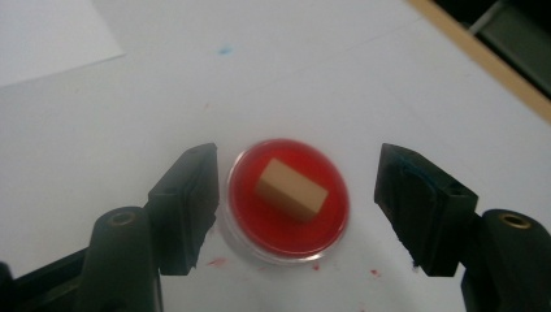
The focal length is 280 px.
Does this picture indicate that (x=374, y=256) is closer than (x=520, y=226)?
No

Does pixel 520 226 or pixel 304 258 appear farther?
pixel 304 258

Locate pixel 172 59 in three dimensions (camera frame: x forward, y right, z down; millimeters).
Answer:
(210, -77, -72)

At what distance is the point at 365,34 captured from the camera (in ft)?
0.95

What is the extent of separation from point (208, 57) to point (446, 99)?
0.748 ft

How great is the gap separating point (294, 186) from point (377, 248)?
8.2 cm

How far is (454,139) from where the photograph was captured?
25.2 centimetres

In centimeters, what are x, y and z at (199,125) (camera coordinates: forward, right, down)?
(19.1, -5.1, -2.0)

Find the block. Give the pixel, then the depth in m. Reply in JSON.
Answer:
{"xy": [291, 189], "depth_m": 0.144}

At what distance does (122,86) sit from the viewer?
7.44 inches

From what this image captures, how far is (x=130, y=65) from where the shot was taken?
0.20 m

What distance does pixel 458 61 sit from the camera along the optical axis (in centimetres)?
31.1

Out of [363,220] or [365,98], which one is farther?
[365,98]

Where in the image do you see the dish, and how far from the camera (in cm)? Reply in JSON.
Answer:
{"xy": [260, 228], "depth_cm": 15.4}

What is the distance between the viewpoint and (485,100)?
0.960 ft

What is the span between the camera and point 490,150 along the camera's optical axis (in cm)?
25.9

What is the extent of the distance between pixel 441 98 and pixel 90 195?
0.984ft

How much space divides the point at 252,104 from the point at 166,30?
9.2cm

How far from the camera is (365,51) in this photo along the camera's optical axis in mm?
276
